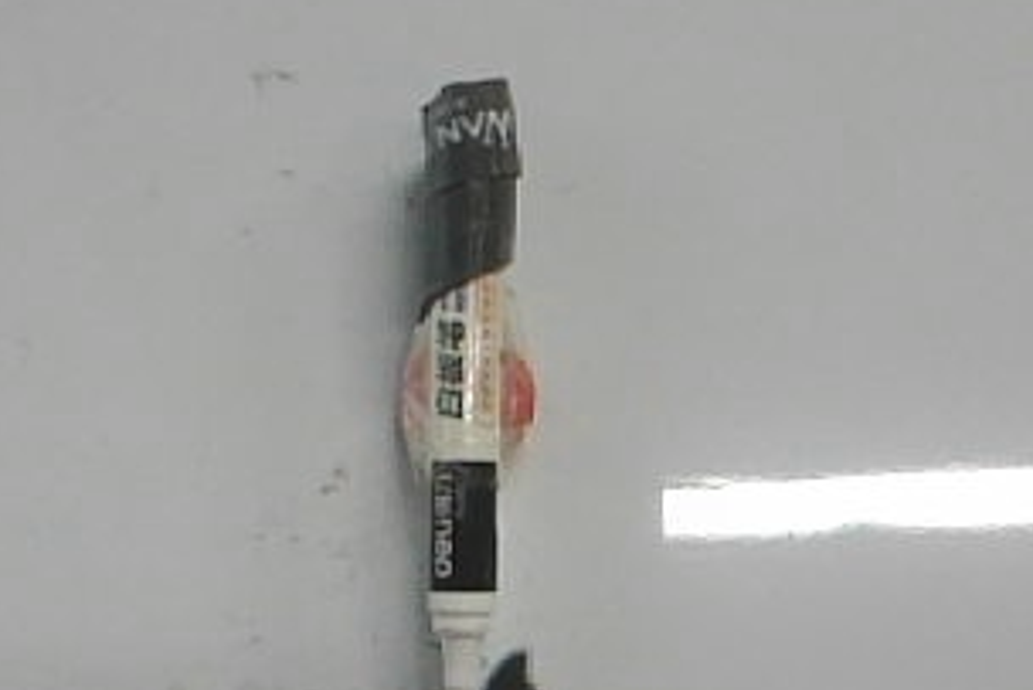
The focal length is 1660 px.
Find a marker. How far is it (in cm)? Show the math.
Location: (467, 375)
Endpoints: (406, 401), (531, 409)
Size in pixels = √((531 - 406)² + (409 - 401)²) = 125 px
True size ≈ 2.7 cm
Depth = focal length × true size / size in pixels = 1660 × 2.7 / 125 = 35.9 cm
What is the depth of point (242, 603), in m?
0.37
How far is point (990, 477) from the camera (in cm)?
36.6
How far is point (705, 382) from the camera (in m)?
0.37
